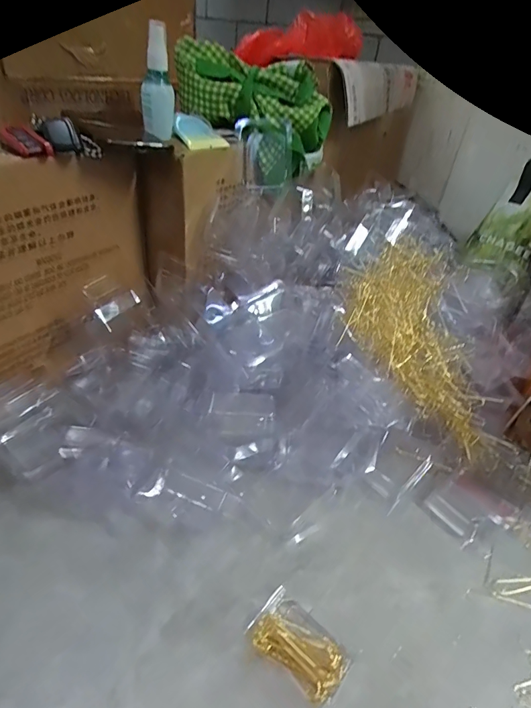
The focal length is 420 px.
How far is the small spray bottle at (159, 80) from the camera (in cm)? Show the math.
Edges: (157, 19), (157, 140)
Actual size ≈ 14.3 cm
Apparent size = 140 - 19 = 121 px
Distance from the camera = focal length · actual size / apparent size = 420 · 14.3 / 121 = 49.6 cm
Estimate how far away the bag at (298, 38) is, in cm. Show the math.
Edges: (234, 49), (363, 38)
Actual size ≈ 20.1 cm
Apparent size = √((363 - 234)² + (49 - 38)²) = 129 px
Distance from the camera = focal length · actual size / apparent size = 420 · 20.1 / 129 = 65.4 cm
